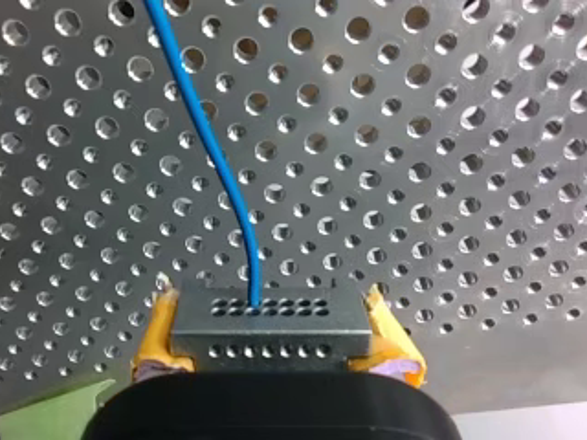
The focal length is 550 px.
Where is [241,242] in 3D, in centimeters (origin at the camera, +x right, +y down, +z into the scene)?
(-2.4, 1.0, 25.0)

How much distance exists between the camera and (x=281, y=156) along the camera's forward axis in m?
0.225

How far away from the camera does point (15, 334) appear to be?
27.6 centimetres

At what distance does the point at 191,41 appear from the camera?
199 mm

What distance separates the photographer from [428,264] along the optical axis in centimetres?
25.8

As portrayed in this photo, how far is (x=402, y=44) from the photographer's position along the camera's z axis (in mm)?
203

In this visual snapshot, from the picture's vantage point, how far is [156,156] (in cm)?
22.3

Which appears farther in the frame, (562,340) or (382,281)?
(562,340)

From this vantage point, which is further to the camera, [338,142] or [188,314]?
[338,142]

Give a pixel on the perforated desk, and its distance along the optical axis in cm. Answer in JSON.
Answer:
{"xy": [465, 165], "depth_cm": 23.2}

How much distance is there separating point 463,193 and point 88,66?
15.7cm

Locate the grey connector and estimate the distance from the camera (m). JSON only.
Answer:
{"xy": [270, 332], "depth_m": 0.109}

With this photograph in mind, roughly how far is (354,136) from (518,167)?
68mm

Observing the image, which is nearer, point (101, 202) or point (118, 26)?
point (118, 26)

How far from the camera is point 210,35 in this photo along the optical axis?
0.650 ft

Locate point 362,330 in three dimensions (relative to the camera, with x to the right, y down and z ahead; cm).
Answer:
(1.3, 2.2, 10.9)

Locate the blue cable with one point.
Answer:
[211, 153]

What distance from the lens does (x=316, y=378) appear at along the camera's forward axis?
3.35 inches

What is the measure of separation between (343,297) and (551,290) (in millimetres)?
187

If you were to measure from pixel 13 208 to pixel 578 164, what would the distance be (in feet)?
0.777
